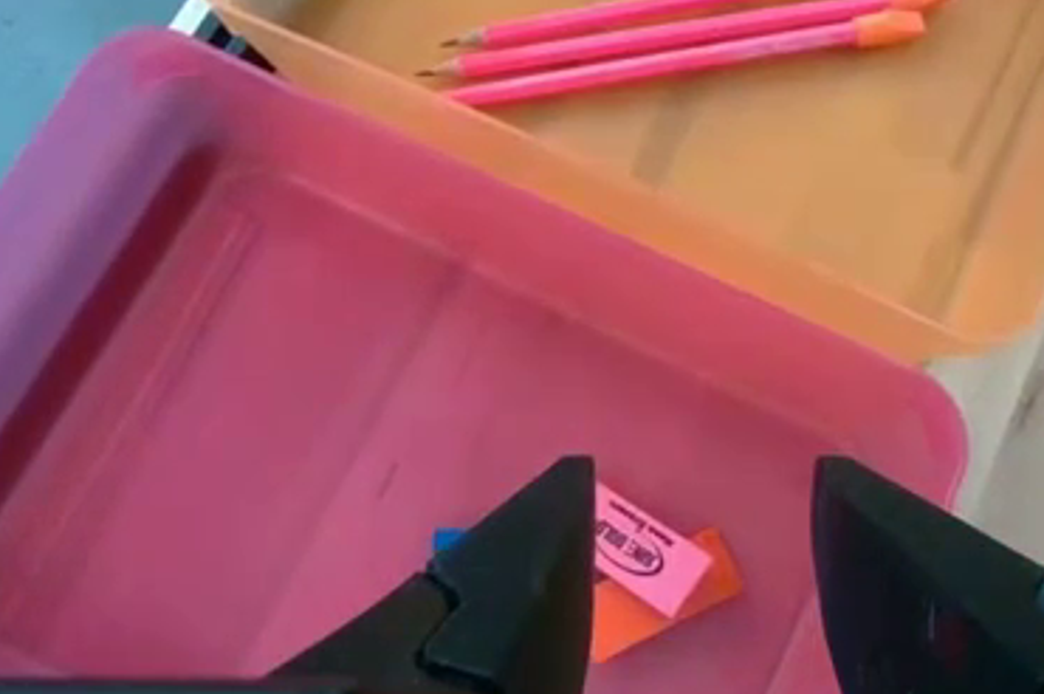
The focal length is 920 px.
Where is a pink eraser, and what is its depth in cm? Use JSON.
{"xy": [650, 559], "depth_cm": 26.0}
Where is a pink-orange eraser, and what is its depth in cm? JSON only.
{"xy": [624, 622], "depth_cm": 26.2}
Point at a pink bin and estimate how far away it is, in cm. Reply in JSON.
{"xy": [269, 337], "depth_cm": 29.4}
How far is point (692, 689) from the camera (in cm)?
26.6
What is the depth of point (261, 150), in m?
0.301
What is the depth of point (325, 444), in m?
0.285
